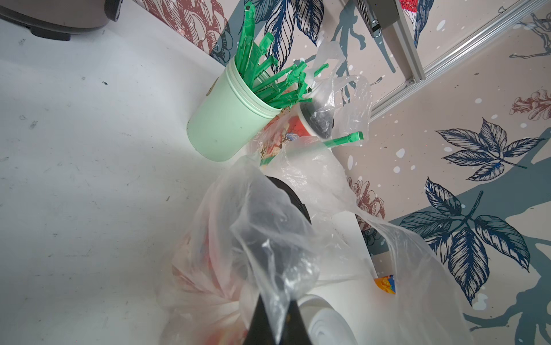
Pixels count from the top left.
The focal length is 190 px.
Operator: From the camera, how far is pixel (x=322, y=32) (cm)?
Robot: 59.3
Operator: the depth at pixel (x=145, y=51) (cm)?
Robot: 37.9
Operator: At what distance from the camera does pixel (x=132, y=211) appear (cm)?
Robot: 24.4
Operator: From where the camera stands, is pixel (x=386, y=204) or pixel (x=252, y=328) closer?
Robot: pixel (x=252, y=328)
Operator: Quick check: how far is pixel (x=132, y=211) from pixel (x=145, y=51) (cm)?
Robot: 30.6
Operator: Work out how far pixel (x=447, y=108) is from the camera's viewpoint. (in cm)
Robot: 66.0
Operator: From where this photo was taken, how far away is pixel (x=95, y=108) (cm)?
Robot: 26.8
Operator: Using depth, how far is pixel (x=447, y=108) from pixel (x=252, y=328) (cm)?
Robot: 88.1
